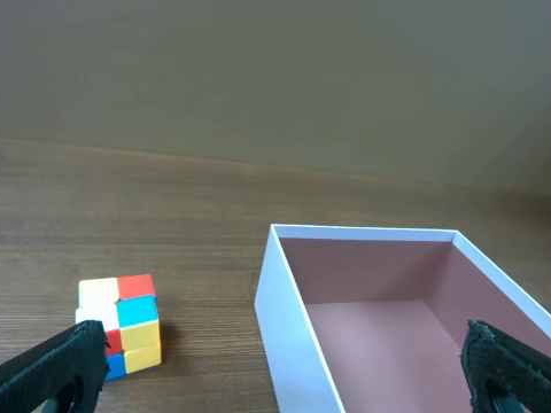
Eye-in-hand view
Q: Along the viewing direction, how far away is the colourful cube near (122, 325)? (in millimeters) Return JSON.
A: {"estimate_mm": 241}
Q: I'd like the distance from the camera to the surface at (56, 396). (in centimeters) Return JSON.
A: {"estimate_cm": 8}
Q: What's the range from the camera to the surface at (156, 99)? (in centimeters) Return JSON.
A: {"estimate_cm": 56}
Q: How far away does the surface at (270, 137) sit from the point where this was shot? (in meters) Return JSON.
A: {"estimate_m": 0.62}
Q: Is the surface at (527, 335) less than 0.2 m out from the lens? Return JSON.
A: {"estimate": false}
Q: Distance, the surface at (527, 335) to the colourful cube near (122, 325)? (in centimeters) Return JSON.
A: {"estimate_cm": 30}
